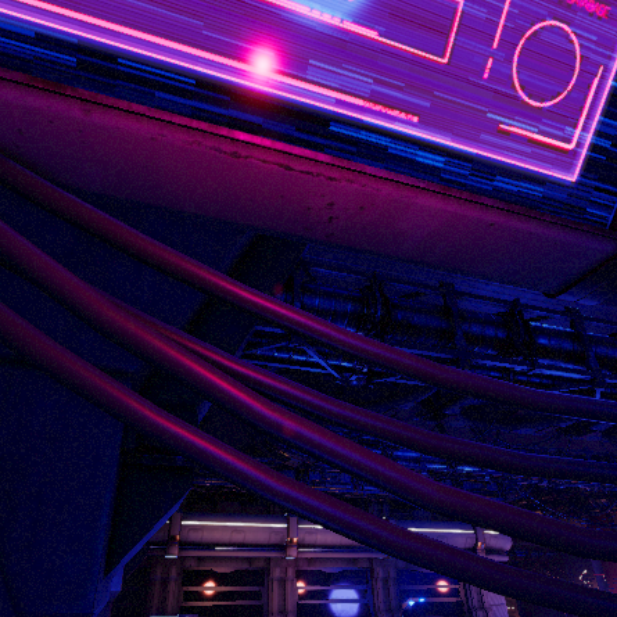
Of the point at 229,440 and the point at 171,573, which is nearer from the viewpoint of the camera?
the point at 171,573

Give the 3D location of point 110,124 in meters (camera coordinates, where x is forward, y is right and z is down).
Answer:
(1.84, -0.81, -0.74)

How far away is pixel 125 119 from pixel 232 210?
614mm

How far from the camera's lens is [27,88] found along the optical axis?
1.73 m

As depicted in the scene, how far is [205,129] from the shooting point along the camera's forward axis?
1.89 meters

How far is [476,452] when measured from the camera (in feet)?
6.73

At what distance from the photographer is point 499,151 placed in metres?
2.39

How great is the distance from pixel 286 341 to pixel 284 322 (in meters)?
3.77

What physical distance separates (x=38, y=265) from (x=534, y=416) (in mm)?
17393

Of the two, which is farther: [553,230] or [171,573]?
[171,573]

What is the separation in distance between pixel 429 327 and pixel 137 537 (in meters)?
4.86

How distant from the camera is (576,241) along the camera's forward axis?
258cm

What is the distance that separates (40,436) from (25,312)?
43.8 inches

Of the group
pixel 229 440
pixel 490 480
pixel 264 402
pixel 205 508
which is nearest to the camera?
pixel 264 402

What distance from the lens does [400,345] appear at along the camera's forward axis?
6.11 meters

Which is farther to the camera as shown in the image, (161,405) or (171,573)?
(171,573)

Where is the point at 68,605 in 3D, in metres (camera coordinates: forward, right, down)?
(2.71, -1.61, 2.00)

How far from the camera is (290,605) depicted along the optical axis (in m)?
17.7

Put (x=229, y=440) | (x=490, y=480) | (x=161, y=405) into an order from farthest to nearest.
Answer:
(x=229, y=440), (x=490, y=480), (x=161, y=405)

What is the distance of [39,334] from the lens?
1.50 meters

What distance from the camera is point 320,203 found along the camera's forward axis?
2.25 meters

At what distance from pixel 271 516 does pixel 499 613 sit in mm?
12744

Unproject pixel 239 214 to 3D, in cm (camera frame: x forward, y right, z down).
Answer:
(228, -36, -46)
